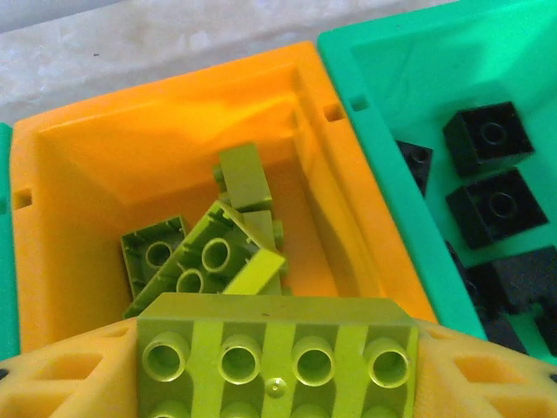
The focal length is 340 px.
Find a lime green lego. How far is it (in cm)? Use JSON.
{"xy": [264, 356], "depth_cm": 7.3}
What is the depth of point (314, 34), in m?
0.23
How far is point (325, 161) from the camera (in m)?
0.13
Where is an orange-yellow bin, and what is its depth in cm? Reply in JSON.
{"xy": [107, 165], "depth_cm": 15.2}
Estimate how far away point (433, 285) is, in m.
0.10
